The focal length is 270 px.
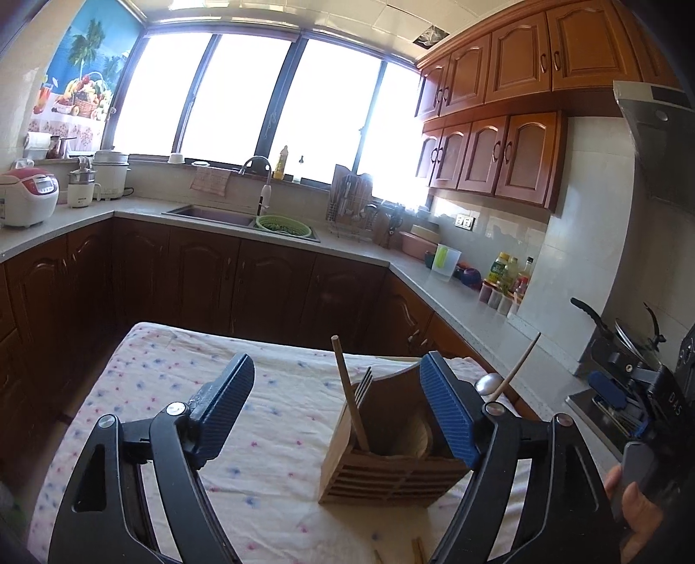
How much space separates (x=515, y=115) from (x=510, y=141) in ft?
0.469

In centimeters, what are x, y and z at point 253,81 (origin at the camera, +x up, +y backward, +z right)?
(146.4, -145.9, -58.7)

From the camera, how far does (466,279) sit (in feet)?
4.236

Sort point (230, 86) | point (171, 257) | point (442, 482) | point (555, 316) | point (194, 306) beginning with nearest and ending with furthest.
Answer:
1. point (442, 482)
2. point (555, 316)
3. point (171, 257)
4. point (194, 306)
5. point (230, 86)

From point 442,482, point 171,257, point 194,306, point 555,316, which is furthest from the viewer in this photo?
point 194,306

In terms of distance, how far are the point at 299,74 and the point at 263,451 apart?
212.2 centimetres

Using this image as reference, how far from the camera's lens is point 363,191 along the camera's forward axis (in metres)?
1.526

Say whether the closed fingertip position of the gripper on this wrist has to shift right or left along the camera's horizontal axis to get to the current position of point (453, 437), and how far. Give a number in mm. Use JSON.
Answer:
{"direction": "right", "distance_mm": 41}

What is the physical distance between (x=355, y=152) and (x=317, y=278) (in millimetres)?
1085

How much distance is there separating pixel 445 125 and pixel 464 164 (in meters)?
0.385

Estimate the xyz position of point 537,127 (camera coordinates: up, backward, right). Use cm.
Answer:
(64.2, -71.1, 82.5)

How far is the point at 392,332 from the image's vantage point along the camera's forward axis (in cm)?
114.4

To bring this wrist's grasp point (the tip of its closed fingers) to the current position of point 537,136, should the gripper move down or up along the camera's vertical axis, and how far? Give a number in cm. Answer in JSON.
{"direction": "up", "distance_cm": 62.8}

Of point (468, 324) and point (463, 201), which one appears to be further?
point (463, 201)

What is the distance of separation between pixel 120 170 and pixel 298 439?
1.745 m

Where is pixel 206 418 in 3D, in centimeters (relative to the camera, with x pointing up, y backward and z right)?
(-4.2, -6.9, -4.0)

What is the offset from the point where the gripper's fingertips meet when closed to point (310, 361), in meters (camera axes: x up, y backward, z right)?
(-0.106, -0.348, -0.043)

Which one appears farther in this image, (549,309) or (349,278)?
(349,278)

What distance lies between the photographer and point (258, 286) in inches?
48.72

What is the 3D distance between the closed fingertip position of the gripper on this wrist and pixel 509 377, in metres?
0.205

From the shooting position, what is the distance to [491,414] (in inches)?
2.67

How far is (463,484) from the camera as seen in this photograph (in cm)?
26.9

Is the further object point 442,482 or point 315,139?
point 315,139

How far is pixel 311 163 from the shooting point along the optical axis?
1.748 m

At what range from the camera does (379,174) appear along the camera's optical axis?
1.863 m

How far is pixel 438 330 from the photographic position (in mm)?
845

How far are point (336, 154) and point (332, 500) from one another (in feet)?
6.336
